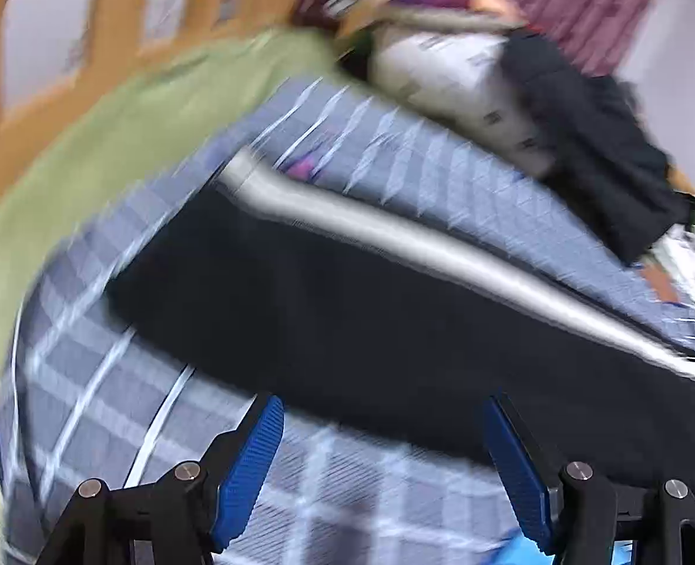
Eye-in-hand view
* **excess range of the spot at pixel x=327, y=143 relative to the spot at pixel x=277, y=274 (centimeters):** 18.5
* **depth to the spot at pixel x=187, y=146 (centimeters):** 34.3
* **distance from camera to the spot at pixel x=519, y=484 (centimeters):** 7.2
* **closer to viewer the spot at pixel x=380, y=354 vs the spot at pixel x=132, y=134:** spot at pixel x=380, y=354
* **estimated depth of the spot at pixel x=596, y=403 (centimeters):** 25.7
